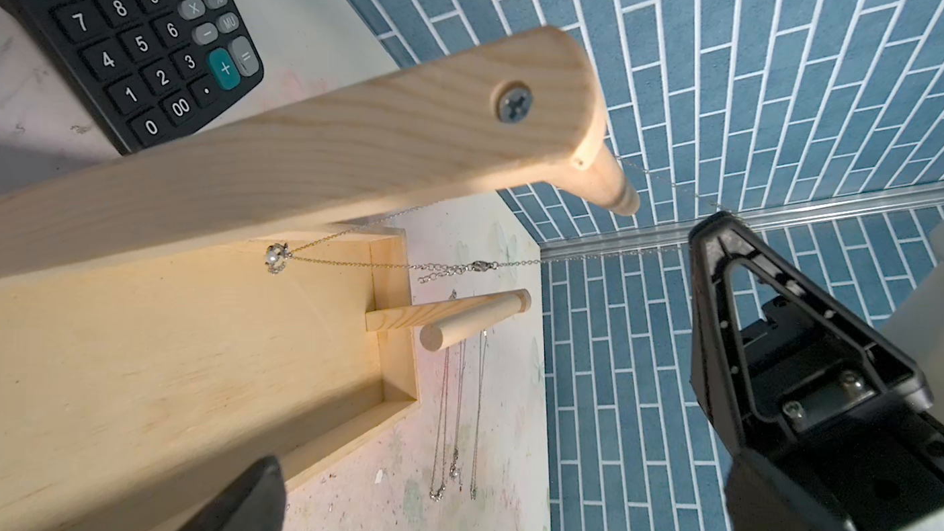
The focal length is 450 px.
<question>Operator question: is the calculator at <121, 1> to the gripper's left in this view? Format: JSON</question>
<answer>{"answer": true}</answer>
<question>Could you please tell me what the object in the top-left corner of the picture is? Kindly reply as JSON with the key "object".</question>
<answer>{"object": "calculator"}</answer>
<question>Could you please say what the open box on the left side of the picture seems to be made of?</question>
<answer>Light-coloured wood</answer>
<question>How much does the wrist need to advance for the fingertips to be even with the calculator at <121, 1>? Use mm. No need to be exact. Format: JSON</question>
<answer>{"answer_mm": 184}</answer>
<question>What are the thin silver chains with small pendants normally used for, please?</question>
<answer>Worn as jewellery around the neck</answer>
